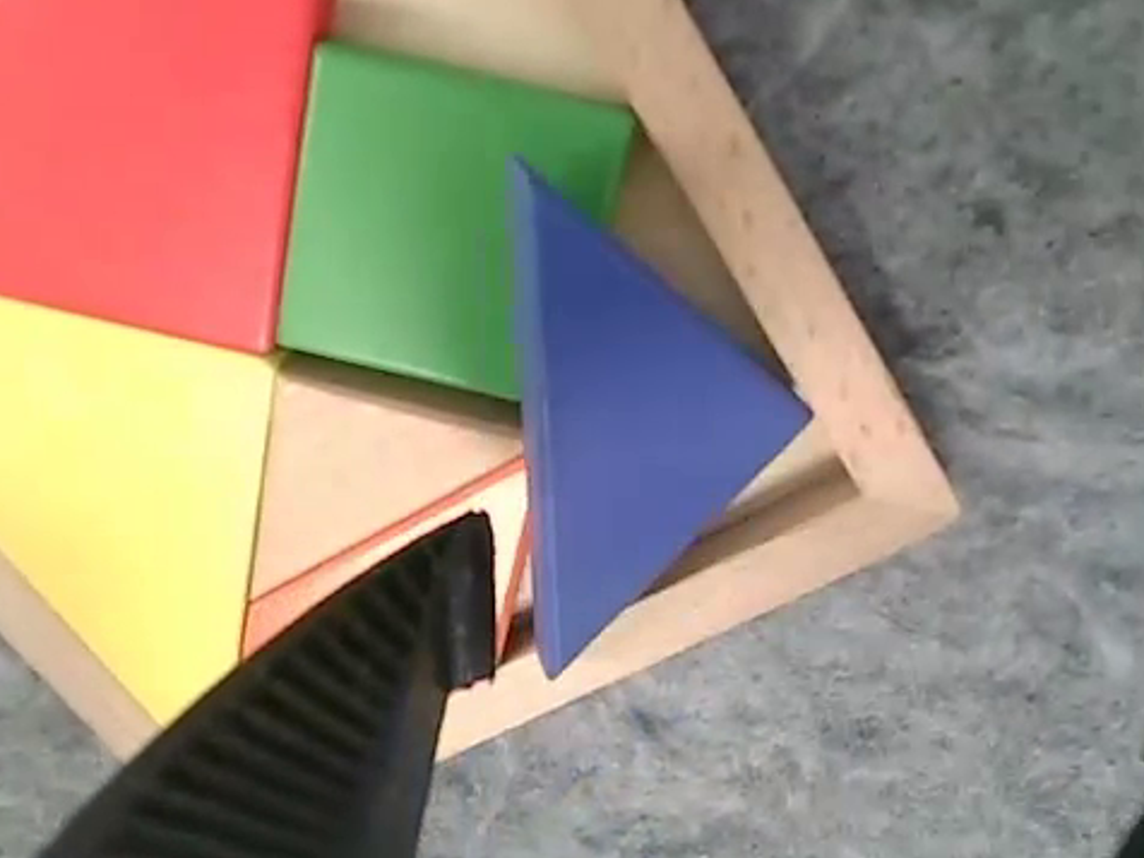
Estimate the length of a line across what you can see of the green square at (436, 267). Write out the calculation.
Physical span ~ 3.8 cm
Edge pixels: (411, 376), (481, 74)
Apparent span = sqrt((481 - 411)**2 + (376 - 74)**2) = 310 px
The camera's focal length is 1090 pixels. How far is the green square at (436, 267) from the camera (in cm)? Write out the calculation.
Depth = focal length * physical span / apparent span = 1090 * 3.8 / 310 = 13.4 cm
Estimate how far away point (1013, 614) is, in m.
0.153
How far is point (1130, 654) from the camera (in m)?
0.153
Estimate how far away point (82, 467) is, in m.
0.150
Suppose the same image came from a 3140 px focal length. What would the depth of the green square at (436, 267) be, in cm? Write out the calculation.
Depth = focal length * physical span / apparent span = 3140 * 3.8 / 310 = 38.5 cm
